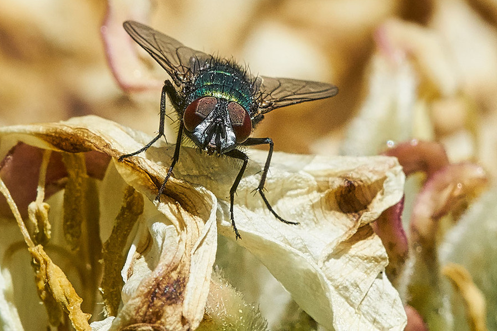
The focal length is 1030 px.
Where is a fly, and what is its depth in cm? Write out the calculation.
Position in the image: (218, 103)
Edge pixels: (124, 28), (297, 224)
Apparent size = sqrt((297 - 124)^2 + (224 - 28)^2) = 261 px
Real size: about 1.1 cm
Distance from the camera = focal length * real size / apparent size = 1030 * 1.1 / 261 = 4.3 cm
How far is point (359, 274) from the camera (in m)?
0.04
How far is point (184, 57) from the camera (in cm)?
4.7
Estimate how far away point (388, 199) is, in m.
0.04
